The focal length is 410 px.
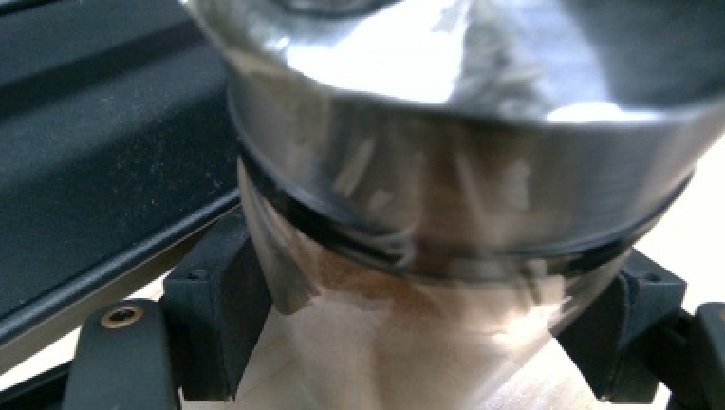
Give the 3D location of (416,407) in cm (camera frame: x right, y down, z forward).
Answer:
(1.2, 4.3, 8.7)

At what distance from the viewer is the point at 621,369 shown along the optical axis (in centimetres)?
7.4

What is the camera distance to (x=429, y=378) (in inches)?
3.02

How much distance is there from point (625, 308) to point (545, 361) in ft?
0.297

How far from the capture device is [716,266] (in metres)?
0.183

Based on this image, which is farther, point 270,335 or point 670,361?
point 270,335

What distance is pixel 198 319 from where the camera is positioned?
0.069 m

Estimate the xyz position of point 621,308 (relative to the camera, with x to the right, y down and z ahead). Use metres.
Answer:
(0.046, 0.019, 0.073)

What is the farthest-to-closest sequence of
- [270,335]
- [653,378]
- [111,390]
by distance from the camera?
[270,335] → [653,378] → [111,390]

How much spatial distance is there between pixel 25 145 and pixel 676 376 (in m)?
0.200

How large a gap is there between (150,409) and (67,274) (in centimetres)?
9.9

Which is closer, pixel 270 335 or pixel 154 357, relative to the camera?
pixel 154 357

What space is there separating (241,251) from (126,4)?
20.5cm

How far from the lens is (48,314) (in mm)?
119

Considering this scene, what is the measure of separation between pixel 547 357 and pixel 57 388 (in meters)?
0.149

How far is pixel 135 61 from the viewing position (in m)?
0.186

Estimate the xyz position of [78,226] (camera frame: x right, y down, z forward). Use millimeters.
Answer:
(-92, 7, 132)

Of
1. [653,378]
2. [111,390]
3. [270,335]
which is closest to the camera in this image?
[111,390]

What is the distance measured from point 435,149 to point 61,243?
12.9 cm

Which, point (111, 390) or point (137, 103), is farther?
point (137, 103)

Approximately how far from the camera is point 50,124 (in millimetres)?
157

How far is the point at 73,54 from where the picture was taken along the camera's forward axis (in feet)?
0.608

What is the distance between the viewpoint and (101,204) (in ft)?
0.454
